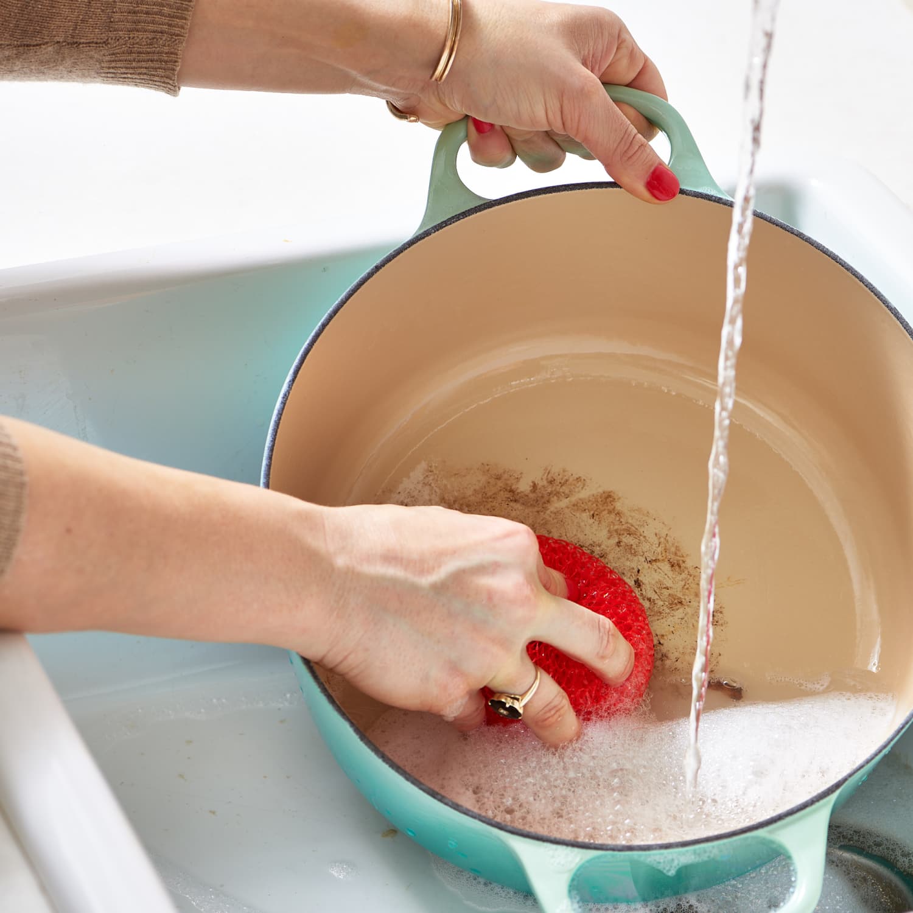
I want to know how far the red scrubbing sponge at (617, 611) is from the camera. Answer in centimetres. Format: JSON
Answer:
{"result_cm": 61.4}
